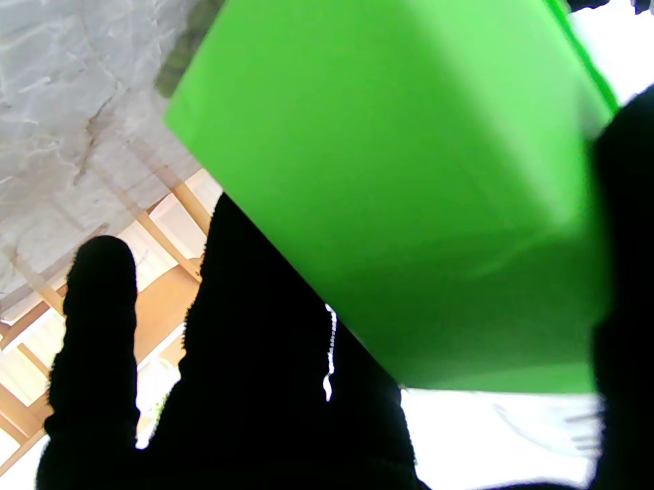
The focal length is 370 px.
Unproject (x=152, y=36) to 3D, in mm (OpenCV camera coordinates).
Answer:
(-78, -93, 157)

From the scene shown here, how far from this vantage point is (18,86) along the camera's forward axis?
0.391ft

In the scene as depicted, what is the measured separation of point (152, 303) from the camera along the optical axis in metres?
0.378

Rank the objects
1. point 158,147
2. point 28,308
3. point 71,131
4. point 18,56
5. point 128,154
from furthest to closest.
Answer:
point 28,308
point 158,147
point 128,154
point 71,131
point 18,56

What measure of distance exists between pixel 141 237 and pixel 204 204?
8.2 centimetres

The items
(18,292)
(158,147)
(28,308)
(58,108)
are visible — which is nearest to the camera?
(58,108)

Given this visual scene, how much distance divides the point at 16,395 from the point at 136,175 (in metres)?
0.253

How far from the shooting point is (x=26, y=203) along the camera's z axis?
7.47 inches

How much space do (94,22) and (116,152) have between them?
0.115 meters

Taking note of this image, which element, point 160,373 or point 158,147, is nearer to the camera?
point 158,147

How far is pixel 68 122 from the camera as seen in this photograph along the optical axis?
15.9 cm

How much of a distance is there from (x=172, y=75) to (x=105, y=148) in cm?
5.9

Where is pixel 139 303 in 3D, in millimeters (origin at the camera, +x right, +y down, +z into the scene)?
(-200, 62, 376)

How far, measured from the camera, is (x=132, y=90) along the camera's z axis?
0.586ft

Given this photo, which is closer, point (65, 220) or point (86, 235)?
point (65, 220)

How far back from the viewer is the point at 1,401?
31.7 centimetres

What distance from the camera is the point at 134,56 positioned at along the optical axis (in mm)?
158

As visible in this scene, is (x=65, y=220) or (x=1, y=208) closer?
(x=1, y=208)

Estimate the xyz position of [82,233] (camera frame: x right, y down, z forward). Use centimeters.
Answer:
(-21.7, -1.0, 30.6)

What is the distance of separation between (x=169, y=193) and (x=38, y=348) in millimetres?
213

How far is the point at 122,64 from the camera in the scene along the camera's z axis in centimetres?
15.6

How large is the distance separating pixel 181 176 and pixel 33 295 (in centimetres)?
19.4

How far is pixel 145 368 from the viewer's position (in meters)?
0.355
